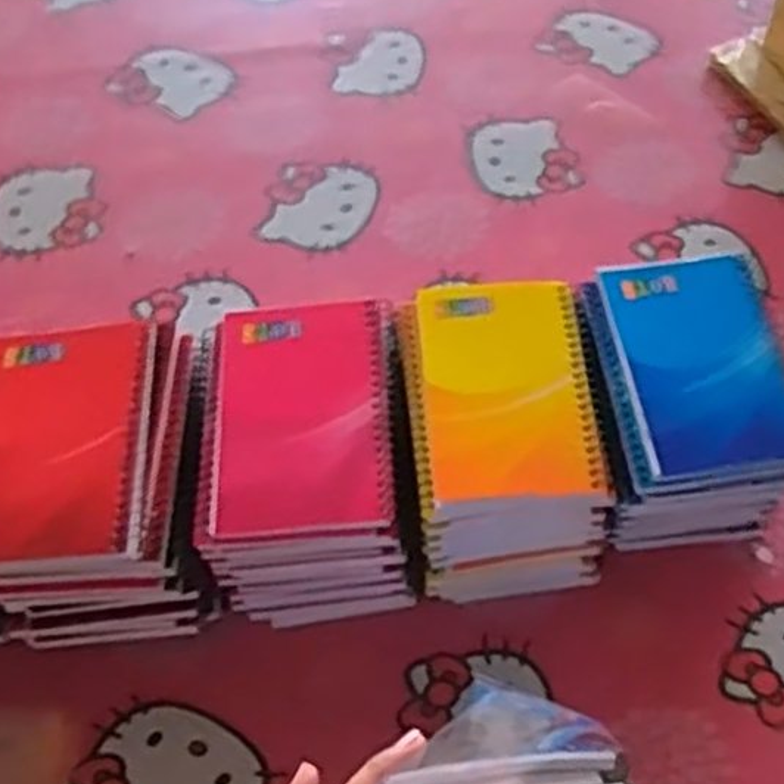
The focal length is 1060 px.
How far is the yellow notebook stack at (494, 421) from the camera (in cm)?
55.4
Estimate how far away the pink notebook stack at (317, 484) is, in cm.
54.5
